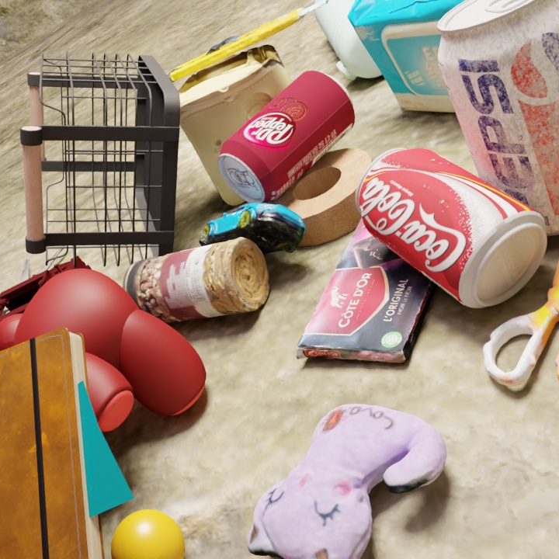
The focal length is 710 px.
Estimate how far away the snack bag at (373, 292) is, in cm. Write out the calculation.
Edge pixels: (363, 224), (297, 357)
Physical size ≈ 10.0 cm
Size in pixels = sqrt((363 - 297)^2 + (357 - 224)^2) = 148 px
Depth = focal length * physical size / size in pixels = 710 * 10.0 / 148 = 48.0 cm
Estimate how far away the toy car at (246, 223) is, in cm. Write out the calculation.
Edge pixels: (209, 221), (304, 234)
Physical size ≈ 7.6 cm
Size in pixels = sqrt((304 - 209)^2 + (234 - 221)^2) = 96 px
Depth = focal length * physical size / size in pixels = 710 * 7.6 / 96 = 56.2 cm
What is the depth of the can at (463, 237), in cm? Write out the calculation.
Edge pixels: (364, 173), (531, 277)
Physical size ≈ 11.8 cm
Size in pixels = sqrt((531 - 364)^2 + (277 - 173)^2) = 197 px
Depth = focal length * physical size / size in pixels = 710 * 11.8 / 197 = 42.5 cm
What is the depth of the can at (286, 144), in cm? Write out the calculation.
Edge pixels: (231, 188), (343, 87)
Physical size ≈ 12.6 cm
Size in pixels = sqrt((343 - 231)^2 + (188 - 87)^2) = 151 px
Depth = focal length * physical size / size in pixels = 710 * 12.6 / 151 = 59.2 cm
